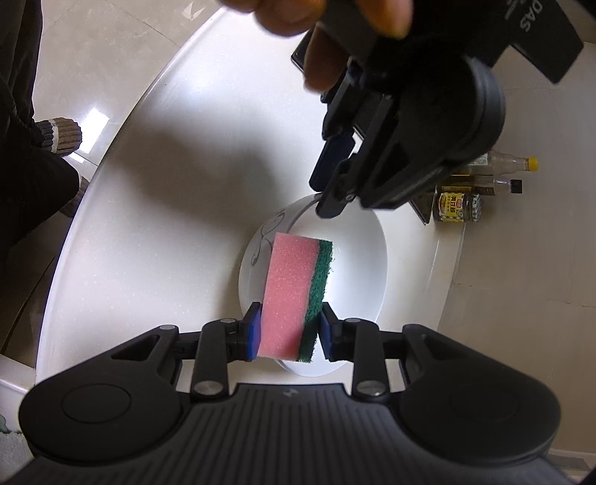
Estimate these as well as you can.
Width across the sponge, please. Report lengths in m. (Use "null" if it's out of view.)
Approximately 0.028 m.
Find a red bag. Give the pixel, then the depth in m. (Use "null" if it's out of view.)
null
